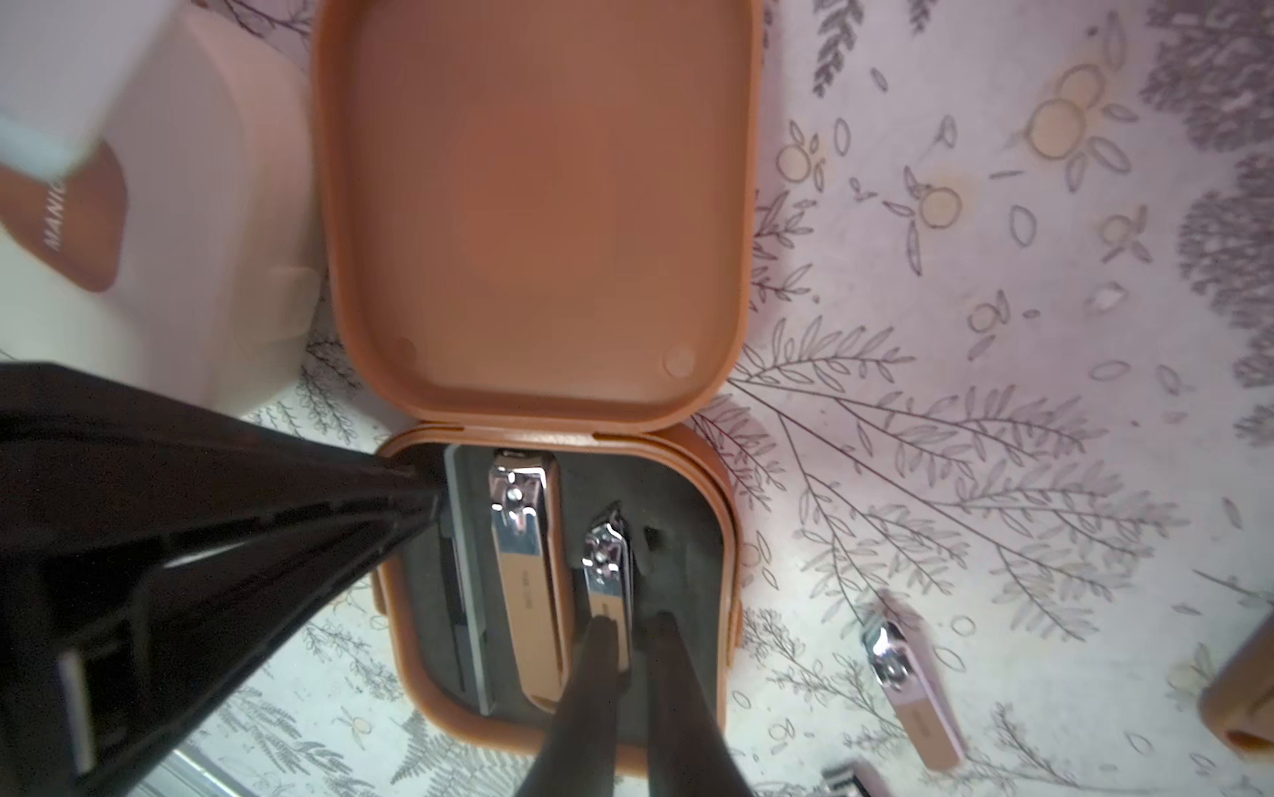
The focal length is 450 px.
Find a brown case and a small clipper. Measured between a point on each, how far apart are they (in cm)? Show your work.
Brown case: pixel (537, 151), depth ≈ 10.9 cm
Small clipper: pixel (608, 552), depth ≈ 12.6 cm
Offset across the image ≈ 9.8 cm
Depth offset = 12.6 - 10.9 = 1.7 cm
Straight-line distance = sqrt(offset across the image^2 + depth offset^2) = sqrt(9.8^2 + 1.7^2) = 9.9 cm
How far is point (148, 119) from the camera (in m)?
0.103
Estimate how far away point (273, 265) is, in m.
0.113
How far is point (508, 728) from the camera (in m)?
0.152
